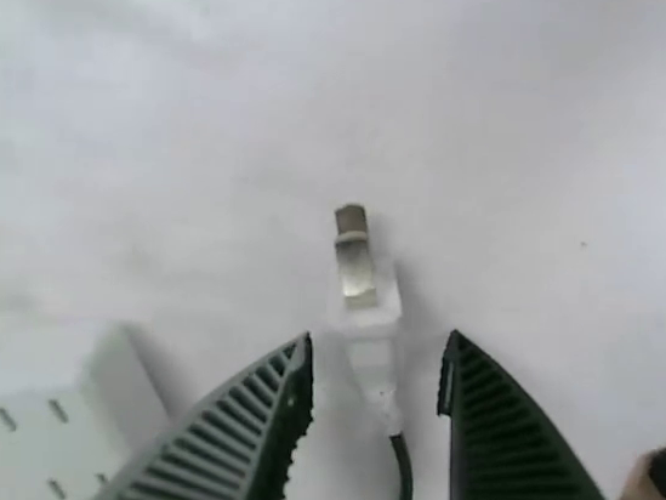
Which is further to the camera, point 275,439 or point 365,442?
point 365,442

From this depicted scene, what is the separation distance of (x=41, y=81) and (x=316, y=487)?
0.12 meters

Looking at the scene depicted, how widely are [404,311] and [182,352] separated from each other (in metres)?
0.05

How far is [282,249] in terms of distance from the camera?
0.12 m

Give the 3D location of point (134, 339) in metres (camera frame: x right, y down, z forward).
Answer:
(-0.047, 0.021, 0.132)

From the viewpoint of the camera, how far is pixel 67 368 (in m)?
0.12

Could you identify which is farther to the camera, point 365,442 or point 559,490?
point 365,442

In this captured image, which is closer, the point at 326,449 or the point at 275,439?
the point at 275,439

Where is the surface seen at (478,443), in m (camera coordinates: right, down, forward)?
(0.025, 0.033, 0.095)

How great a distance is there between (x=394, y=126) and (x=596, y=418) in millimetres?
91

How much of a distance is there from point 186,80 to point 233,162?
0.02m

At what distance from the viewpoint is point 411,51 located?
103 mm

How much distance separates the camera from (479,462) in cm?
9.1

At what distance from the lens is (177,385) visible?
0.14m

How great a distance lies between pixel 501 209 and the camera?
11.6 centimetres

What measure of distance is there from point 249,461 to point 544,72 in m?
0.09

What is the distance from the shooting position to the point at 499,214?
0.12m

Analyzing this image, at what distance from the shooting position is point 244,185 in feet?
0.38

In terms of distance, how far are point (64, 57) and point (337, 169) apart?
0.182 feet

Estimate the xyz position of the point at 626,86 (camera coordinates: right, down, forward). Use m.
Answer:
(0.056, -0.031, 0.105)

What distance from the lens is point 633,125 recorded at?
0.11 m
